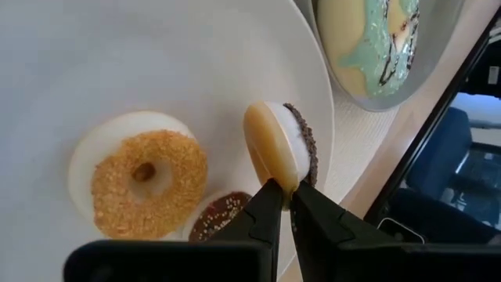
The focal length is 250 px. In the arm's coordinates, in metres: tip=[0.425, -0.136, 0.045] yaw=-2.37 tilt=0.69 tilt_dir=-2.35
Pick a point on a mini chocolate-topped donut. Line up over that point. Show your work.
Mini chocolate-topped donut: at (282, 153)
Where the gripper would land: (230, 163)
Offset right in the image ≈ -0.004 m
Offset up in the image ≈ 0.019 m
Image right, in the arm's axes = (cos(yaw), sin(yaw)) = (cos(-2.37), sin(-2.37)) = (-0.717, -0.697)
Image up, in the arm's axes = (-sin(yaw), cos(yaw)) = (0.697, -0.717)
Move = offset right * image right + offset up * image up = -0.004 * (-0.717, -0.697) + 0.019 * (0.697, -0.717) = (0.016, -0.011) m
Target = tip + move = (0.425, -0.136) + (0.016, -0.011) = (0.441, -0.147) m
Length of the move = sqrt(0.016^2 + (-0.011)^2) = 0.019 m
Lined up before the move (within 0.02 m)? 0.019 < 0.02, so yes
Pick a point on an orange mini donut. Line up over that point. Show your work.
Orange mini donut: at (149, 182)
Where the gripper would land: (230, 163)
Offset right in the image ≈ -0.045 m
Offset up in the image ≈ 0.007 m, after correcting for the viewing angle (in raw pixels, the point is below the landing spot)
Image right, in the arm's axes = (cos(yaw), sin(yaw)) = (cos(-2.37), sin(-2.37)) = (-0.717, -0.697)
Image up, in the arm's axes = (-sin(yaw), cos(yaw)) = (0.697, -0.717)
Move = offset right * image right + offset up * image up = -0.045 * (-0.717, -0.697) + 0.007 * (0.697, -0.717) = (0.037, 0.026) m
Target = tip + move = (0.425, -0.136) + (0.037, 0.026) = (0.462, -0.110) m
Length of the move = sqrt(0.037^2 + 0.026^2) = 0.045 m
Lined up before the move (within 0.02 m)? 0.045 >= 0.02, so no
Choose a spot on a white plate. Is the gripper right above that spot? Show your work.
White plate: at (47, 70)
Where the gripper would land: (230, 163)
Offset right in the image ≈ -0.067 m
Offset up in the image ≈ 0.050 m
Image right, in the arm's axes = (cos(yaw), sin(yaw)) = (cos(-2.37), sin(-2.37)) = (-0.717, -0.697)
Image up, in the arm's axes = (-sin(yaw), cos(yaw)) = (0.697, -0.717)
Move = offset right * image right + offset up * image up = -0.067 * (-0.717, -0.697) + 0.050 * (0.697, -0.717) = (0.083, 0.011) m
Target = tip + move = (0.425, -0.136) + (0.083, 0.011) = (0.508, -0.125) m
Length of the move = sqrt(0.083^2 + 0.011^2) = 0.084 m
Lined up (within 0.02 m)? 0.084 >= 0.02, so no
